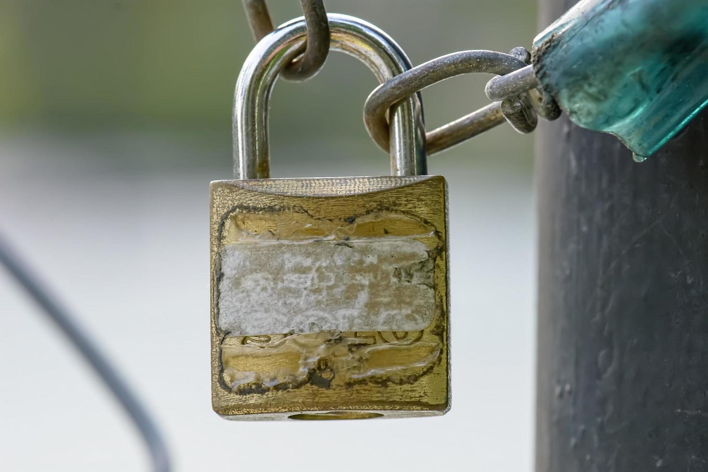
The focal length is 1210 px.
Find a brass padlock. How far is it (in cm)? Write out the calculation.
Location: (329, 264)
Endpoints: (329, 15), (335, 417)
Size in the image = sqrt((335 - 329)^2 + (417 - 15)^2) = 402 px
Actual size ≈ 7.0 cm
Depth = focal length * actual size / size in the image = 1210 * 7.0 / 402 = 21.1 cm
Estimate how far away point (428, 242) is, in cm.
20.9
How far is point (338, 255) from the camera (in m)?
0.208
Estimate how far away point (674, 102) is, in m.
0.166
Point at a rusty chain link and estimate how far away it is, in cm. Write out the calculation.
Location: (477, 121)
Endpoints: (364, 107), (549, 97)
Size in the image = sqrt((549 - 364)^2 + (107 - 97)^2) = 185 px
Actual size ≈ 2.9 cm
Depth = focal length * actual size / size in the image = 1210 * 2.9 / 185 = 19.0 cm
